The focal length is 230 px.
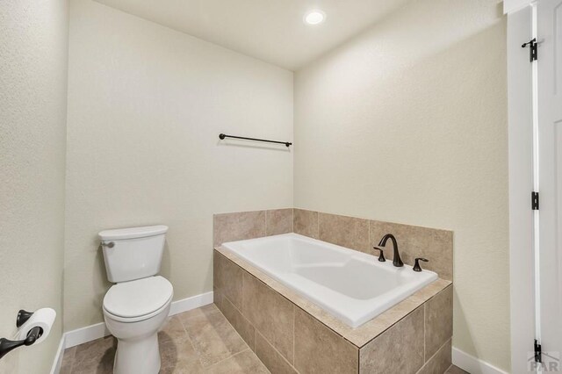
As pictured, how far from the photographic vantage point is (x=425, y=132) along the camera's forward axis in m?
1.65

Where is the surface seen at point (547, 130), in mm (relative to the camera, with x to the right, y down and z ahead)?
(1341, -285, 1165)

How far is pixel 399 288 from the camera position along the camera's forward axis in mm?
1329

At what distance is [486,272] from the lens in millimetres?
1380

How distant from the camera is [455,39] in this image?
59.1 inches

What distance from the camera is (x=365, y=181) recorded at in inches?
79.9

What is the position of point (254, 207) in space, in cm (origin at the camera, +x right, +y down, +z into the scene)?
(-29, 23, 255)

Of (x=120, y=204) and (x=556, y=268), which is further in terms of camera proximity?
(x=120, y=204)

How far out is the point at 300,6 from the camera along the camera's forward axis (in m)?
1.77

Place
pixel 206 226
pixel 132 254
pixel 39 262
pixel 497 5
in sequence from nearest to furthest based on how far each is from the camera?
pixel 39 262
pixel 497 5
pixel 132 254
pixel 206 226

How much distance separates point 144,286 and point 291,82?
8.43 ft

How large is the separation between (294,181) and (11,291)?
235 cm

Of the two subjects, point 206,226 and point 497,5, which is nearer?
point 497,5

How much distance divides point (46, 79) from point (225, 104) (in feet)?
4.41

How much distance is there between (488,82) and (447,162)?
50cm

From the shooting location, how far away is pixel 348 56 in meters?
2.17

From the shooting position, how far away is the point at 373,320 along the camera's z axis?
42.0 inches

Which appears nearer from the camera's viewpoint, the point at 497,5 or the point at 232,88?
the point at 497,5

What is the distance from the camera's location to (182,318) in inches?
79.8

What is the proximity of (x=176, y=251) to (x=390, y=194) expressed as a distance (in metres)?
1.91

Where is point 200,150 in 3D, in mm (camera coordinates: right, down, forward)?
(-764, -347, 2203)

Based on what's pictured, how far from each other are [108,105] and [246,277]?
66.8 inches

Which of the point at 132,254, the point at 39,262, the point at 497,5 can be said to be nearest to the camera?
the point at 39,262
